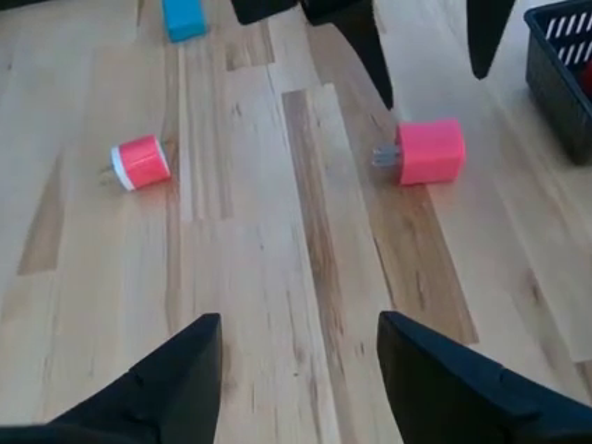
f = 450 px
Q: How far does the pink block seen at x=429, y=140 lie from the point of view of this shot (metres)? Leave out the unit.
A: 0.292
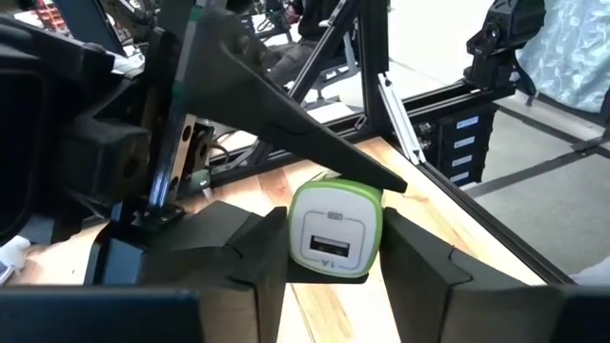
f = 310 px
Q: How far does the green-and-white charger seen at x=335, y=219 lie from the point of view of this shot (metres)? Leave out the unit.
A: 0.091
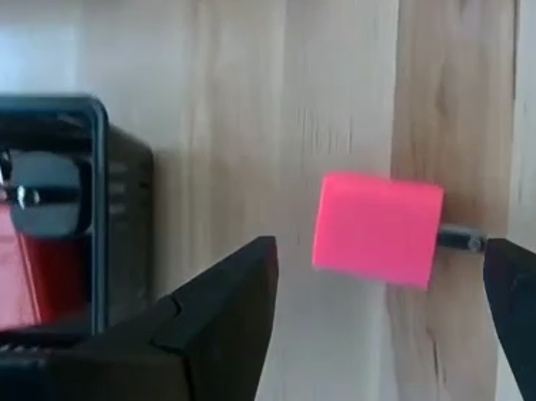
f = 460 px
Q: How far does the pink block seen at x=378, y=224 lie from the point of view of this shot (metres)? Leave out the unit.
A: 0.148
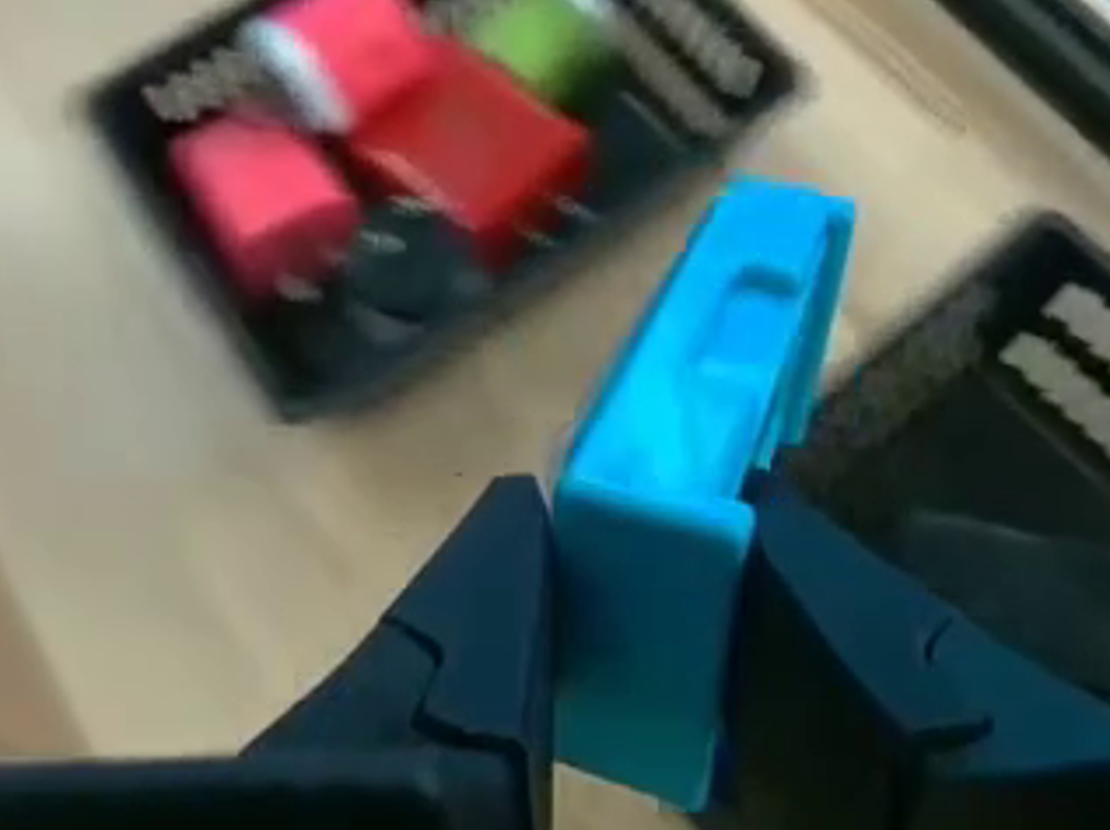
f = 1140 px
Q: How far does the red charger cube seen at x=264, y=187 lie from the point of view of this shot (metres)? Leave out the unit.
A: 0.299
